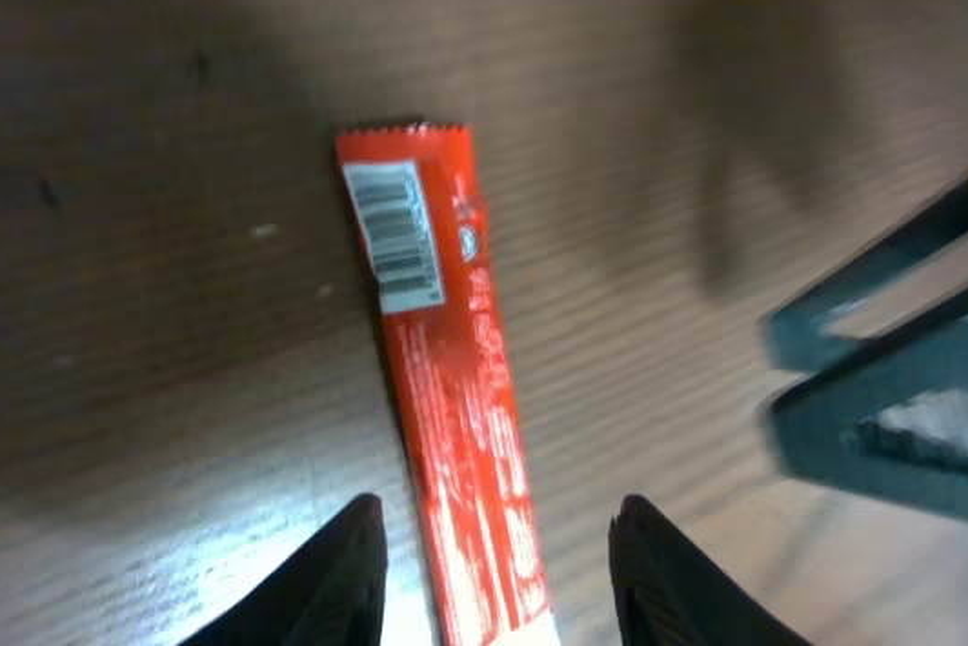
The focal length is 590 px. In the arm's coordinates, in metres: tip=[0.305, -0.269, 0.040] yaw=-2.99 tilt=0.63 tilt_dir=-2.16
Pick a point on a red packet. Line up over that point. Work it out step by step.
Red packet: pixel (406, 164)
Spot straight below the gripper: (395, 459)
Gap right in the picture ≈ 0.000 m
Gap up in the picture ≈ 0.069 m
Picture right, in the arm's axes = (cos(yaw), sin(yaw)) = (cos(-2.99), sin(-2.99)) = (-0.989, -0.151)
Picture up, in the arm's axes = (-sin(yaw), cos(yaw)) = (0.151, -0.989)
Move = gap right * picture right + gap up * picture up = 0.000 * (-0.989, -0.151) + 0.069 * (0.151, -0.989) = (0.010, -0.068) m
Target = tip + move = (0.305, -0.269) + (0.010, -0.068) = (0.315, -0.337) m
Length of the move = sqrt(0.010^2 + (-0.068)^2) = 0.069 m
Already lined up (within 0.02 m)? 0.069 >= 0.02, so no
